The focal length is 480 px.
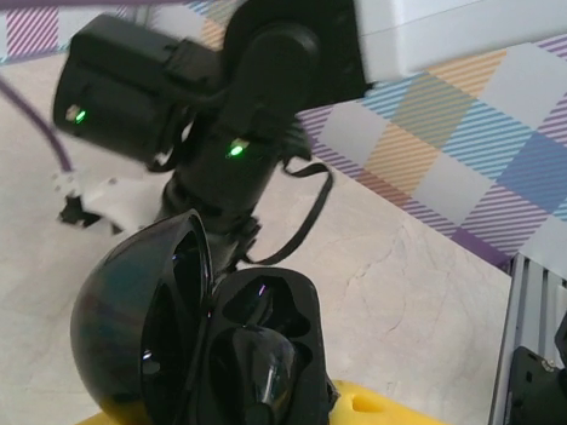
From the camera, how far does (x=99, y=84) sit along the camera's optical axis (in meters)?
0.245

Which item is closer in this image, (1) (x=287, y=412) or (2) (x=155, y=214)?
(1) (x=287, y=412)

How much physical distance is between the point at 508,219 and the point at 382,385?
0.396 meters

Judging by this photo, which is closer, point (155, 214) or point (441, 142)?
point (155, 214)

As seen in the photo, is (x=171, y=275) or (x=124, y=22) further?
(x=124, y=22)

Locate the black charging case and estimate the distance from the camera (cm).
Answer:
(262,400), 6.1 cm

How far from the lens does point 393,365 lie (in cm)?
46.5

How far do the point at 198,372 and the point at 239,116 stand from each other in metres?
0.176

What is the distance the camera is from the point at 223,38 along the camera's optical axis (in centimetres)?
22.2

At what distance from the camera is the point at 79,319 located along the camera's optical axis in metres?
0.065

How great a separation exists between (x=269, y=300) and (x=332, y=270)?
0.451 meters

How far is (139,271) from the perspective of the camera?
0.068 m

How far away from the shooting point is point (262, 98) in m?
0.224

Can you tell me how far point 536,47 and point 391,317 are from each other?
1.285 feet

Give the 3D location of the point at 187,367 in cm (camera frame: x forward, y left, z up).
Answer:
(7.2, 1.5, -2.4)

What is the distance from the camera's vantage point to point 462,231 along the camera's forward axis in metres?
0.756

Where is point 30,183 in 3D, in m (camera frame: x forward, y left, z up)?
(0.470, 0.257, 0.030)

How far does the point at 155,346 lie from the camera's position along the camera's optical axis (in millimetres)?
64
